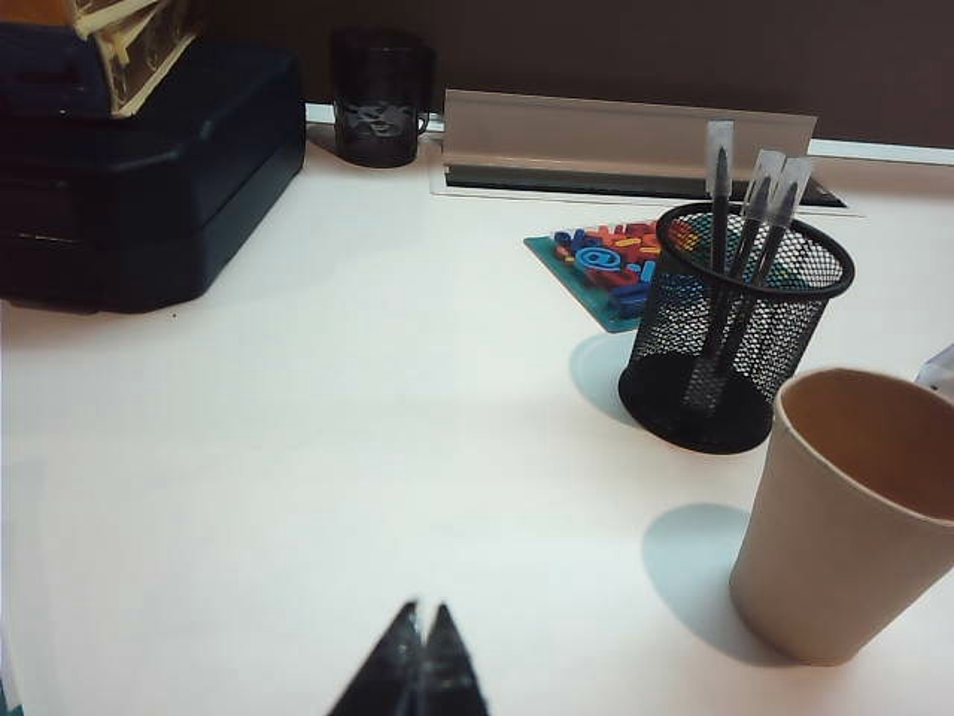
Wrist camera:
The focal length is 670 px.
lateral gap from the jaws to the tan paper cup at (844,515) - Right 0.116 m.
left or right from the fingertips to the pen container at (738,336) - Right.
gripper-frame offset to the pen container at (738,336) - Right 0.119 m / down 0.059 m / forward 0.208 m.
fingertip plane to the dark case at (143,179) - 0.288 m.
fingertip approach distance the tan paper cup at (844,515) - 0.095 m.
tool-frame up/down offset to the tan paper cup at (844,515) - Down 0.063 m.
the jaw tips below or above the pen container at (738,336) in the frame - Below.
